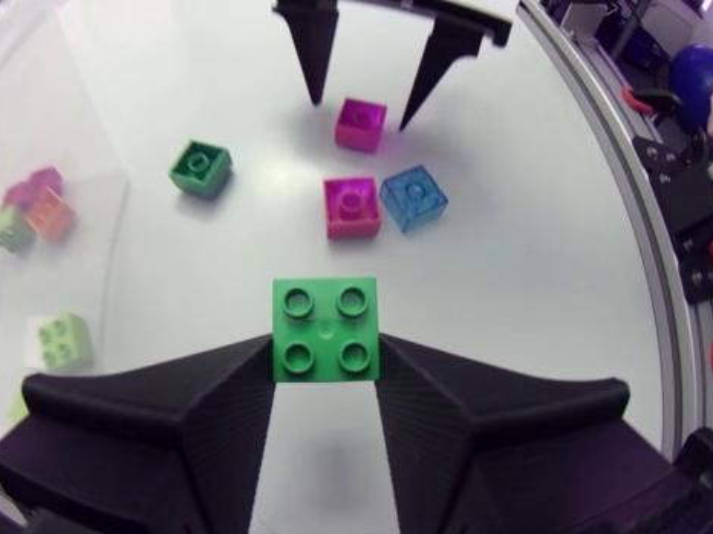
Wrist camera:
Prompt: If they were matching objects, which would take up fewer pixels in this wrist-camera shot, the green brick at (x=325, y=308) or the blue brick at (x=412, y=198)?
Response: the blue brick

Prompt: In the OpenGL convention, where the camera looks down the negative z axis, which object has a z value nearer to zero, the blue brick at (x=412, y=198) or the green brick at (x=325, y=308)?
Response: the green brick

